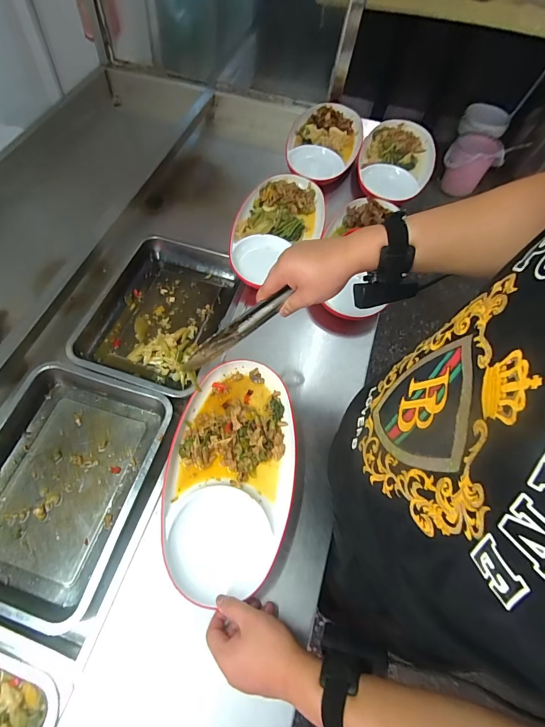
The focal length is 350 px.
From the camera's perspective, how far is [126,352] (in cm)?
65.8

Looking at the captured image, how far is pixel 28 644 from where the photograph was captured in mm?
381

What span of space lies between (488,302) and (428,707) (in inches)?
13.43

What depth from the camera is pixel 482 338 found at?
0.261 m

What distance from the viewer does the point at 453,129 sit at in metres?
2.353

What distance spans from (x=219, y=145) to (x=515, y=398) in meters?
1.107

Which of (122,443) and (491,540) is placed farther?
(122,443)

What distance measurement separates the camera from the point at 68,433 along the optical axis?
1.855ft

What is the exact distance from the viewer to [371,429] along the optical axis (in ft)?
1.141

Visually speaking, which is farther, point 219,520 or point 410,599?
point 219,520

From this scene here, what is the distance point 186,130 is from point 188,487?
107.8 centimetres

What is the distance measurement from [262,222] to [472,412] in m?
0.632

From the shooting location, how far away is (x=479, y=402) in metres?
0.243

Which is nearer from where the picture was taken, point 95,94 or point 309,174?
point 309,174

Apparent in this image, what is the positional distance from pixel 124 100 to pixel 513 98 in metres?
2.166

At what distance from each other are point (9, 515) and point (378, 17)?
230.4 centimetres

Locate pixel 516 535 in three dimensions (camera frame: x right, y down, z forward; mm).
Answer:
(122, 89, 188)

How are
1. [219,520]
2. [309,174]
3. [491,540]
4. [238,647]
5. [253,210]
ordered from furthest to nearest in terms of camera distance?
1. [309,174]
2. [253,210]
3. [219,520]
4. [238,647]
5. [491,540]

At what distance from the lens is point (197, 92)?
107.6 cm

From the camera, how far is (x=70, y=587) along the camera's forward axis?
0.451 meters

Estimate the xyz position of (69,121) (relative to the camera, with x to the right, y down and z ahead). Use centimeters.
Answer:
(-58.6, -67.9, 97.2)

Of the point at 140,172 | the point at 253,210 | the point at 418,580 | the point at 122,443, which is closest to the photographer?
the point at 418,580

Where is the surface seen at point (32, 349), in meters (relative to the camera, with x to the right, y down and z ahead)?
(-0.464, -0.024, 0.625)
